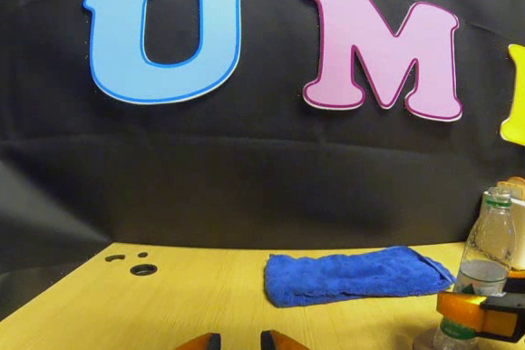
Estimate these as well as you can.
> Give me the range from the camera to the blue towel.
It's roughly 460 mm from the lens.
